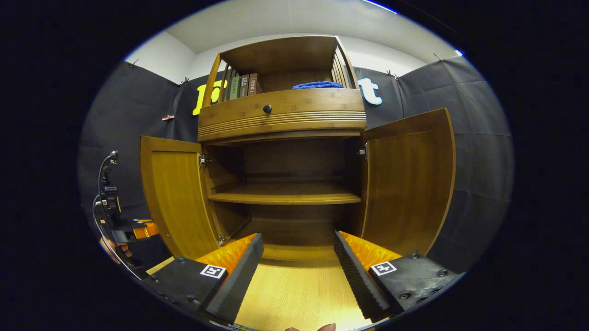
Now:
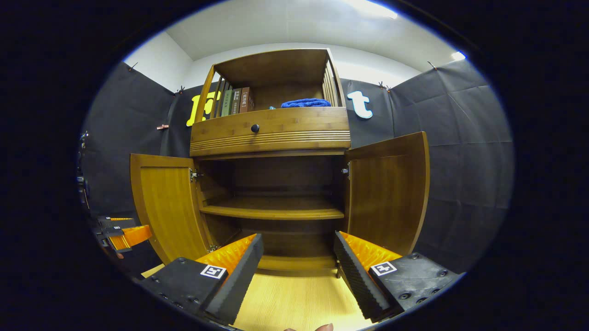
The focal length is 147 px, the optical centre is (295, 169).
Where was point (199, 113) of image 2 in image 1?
[206, 100]
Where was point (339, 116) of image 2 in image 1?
[354, 97]
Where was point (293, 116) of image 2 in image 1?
[307, 97]
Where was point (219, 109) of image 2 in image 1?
[227, 96]
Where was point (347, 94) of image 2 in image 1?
[357, 80]
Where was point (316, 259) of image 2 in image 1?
[330, 248]
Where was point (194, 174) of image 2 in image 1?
[202, 159]
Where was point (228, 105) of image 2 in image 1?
[236, 90]
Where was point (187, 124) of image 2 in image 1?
[194, 113]
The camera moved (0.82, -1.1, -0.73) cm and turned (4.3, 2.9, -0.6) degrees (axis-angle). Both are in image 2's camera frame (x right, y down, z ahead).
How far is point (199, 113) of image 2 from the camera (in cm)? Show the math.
Same point in image 1: (206, 100)
Lens distortion: too large to triangulate
Depth ≈ 16.8 cm
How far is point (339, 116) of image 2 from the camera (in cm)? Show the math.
Same point in image 1: (354, 97)
Lens distortion: too large to triangulate
Depth ≈ 16.0 cm
